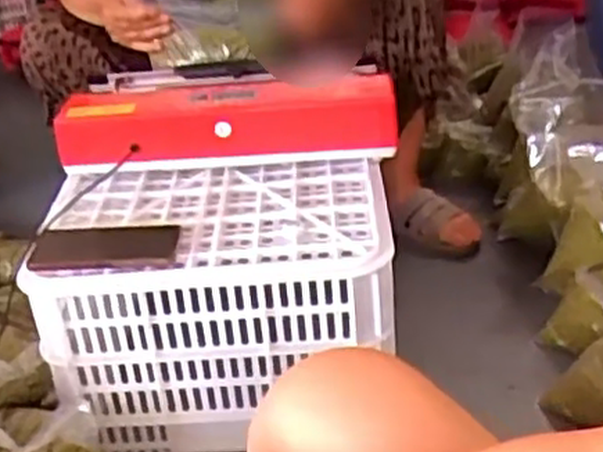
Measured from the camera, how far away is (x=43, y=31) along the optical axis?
1.413 meters

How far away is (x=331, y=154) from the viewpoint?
1.077 meters

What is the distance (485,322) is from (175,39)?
0.633 m

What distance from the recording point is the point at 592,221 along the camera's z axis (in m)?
1.231

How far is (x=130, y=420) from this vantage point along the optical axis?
99.0cm

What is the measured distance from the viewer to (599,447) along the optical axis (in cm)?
38.6

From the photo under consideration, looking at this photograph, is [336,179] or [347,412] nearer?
[347,412]

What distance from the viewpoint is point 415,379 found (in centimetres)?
51.6

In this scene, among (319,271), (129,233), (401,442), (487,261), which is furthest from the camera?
(487,261)

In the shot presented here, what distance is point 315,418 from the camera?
49.1cm

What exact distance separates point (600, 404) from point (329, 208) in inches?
16.96

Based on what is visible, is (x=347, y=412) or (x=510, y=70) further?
(x=510, y=70)

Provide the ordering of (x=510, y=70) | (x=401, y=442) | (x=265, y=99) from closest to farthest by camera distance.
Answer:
(x=401, y=442) → (x=265, y=99) → (x=510, y=70)

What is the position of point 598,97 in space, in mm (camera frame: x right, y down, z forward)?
(482, -209, 1410)

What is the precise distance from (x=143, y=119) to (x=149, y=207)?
0.379ft

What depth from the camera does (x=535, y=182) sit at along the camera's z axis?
1.362m

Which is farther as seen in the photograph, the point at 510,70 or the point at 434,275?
the point at 510,70

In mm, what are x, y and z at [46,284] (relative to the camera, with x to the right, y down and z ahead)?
(-277, 64, 906)

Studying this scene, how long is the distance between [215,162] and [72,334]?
0.299 m

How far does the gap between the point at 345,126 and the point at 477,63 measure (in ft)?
2.758

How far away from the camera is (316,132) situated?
3.495 feet

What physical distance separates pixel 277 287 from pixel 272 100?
300mm

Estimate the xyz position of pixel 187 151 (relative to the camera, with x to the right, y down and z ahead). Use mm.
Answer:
(-147, -96, 1089)
